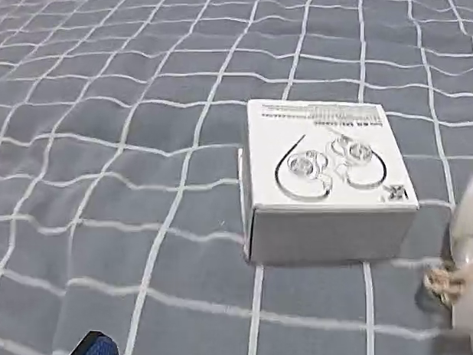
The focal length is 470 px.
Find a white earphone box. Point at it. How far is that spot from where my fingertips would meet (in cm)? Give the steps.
Where the fingertips would meet: pixel (304, 331), depth ≈ 13.1 cm
White earphone box: pixel (329, 191), depth ≈ 19.4 cm
Ahead = object depth - fingertip depth = 19.4 - 13.1 = 6.3 cm
Right of the fingertips ≈ 1.0 cm
Down from the fingertips ≈ -4.2 cm
Straight-line distance = sqrt(ahead^2 + right^2 + down^2) = sqrt(6.3^2 + 1.0^2 + (-4.2)^2) = 7.6 cm
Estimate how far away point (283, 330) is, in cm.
19.2
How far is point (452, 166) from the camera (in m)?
0.27
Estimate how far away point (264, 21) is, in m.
0.40
